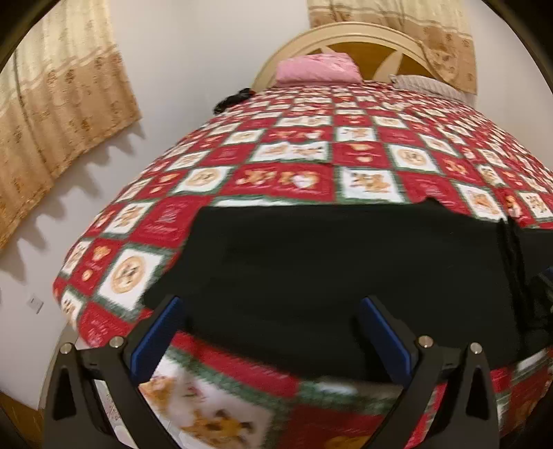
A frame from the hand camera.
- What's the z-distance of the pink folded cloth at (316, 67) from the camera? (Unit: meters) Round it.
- Around 1.01 m.
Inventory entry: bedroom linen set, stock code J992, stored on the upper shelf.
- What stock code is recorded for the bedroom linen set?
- Stock code J992.
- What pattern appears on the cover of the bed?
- The cover has a patchwork-like pattern of red and white squares with decorative motifs.
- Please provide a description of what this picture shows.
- The picture shows a bed with a patterned red cover and a black cloth item spread on it, with a pink item near the headboard, patterned curtains behind, and gripper fingers with blue pads in the foreground.
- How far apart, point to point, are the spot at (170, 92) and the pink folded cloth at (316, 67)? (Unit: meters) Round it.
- roughly 1.11 m
